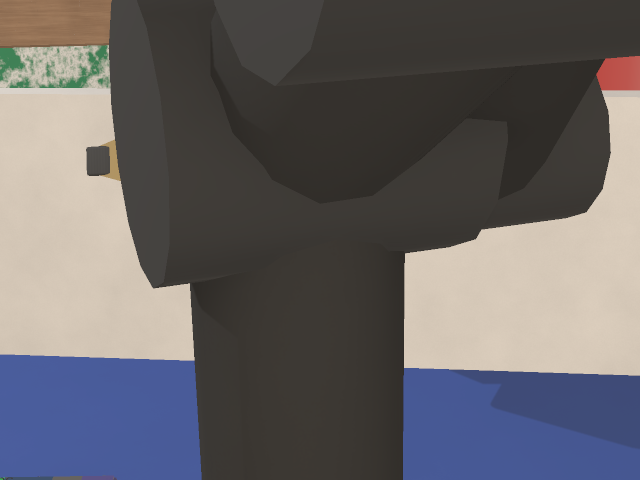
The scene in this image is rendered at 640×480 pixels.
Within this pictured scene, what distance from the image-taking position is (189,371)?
57.5 centimetres

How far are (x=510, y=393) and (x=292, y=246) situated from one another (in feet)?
1.037

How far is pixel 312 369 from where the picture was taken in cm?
26.9

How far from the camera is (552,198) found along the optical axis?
0.442 m

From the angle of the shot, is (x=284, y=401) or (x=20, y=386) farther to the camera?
(x=20, y=386)

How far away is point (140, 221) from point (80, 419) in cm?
27.7

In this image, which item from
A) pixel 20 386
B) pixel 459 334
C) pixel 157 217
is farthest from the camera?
pixel 459 334

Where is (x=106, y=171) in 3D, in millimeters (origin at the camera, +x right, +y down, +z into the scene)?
(-125, -40, 627)

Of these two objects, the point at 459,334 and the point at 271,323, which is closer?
the point at 271,323

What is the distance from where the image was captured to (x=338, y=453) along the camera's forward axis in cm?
27.7

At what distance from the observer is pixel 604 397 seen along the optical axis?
0.538 meters

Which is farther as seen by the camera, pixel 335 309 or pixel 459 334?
pixel 459 334

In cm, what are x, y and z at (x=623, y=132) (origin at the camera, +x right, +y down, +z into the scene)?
(18.1, -6.4, 63.9)

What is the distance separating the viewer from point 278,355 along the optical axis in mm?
267

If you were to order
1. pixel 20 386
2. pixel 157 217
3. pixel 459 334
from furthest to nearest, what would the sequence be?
1. pixel 459 334
2. pixel 20 386
3. pixel 157 217

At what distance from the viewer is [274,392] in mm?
271

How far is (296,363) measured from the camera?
267mm

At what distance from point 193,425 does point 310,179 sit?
30.8cm

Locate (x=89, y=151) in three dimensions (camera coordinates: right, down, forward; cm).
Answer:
(-13.7, -5.3, 63.8)

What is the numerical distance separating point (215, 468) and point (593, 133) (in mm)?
227

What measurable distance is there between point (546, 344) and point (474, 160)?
45.4 centimetres

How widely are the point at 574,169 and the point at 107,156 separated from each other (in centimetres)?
29.6

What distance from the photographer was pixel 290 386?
26.9 cm
